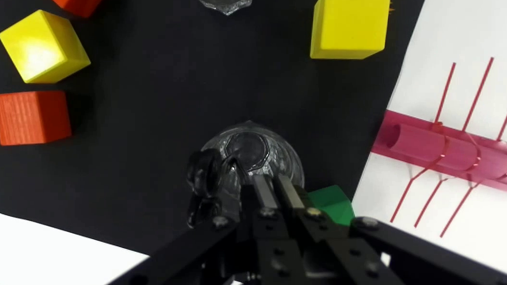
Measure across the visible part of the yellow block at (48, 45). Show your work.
Actual span ≈ 6.6 cm
Endpoints: (14, 64), (74, 31)
Span in the image = √((74 - 14)² + (64 - 31)²) = 68 px
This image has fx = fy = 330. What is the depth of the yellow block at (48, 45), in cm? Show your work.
Depth = focal length · actual span / span in the image = 330 · 6.6 / 68 = 32.0 cm
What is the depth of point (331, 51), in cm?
27.7
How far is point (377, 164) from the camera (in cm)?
33.6
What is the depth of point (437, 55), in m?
0.308
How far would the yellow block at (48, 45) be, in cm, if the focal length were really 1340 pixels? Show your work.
Depth = focal length · actual span / span in the image = 1340 · 6.6 / 68 = 130.1 cm
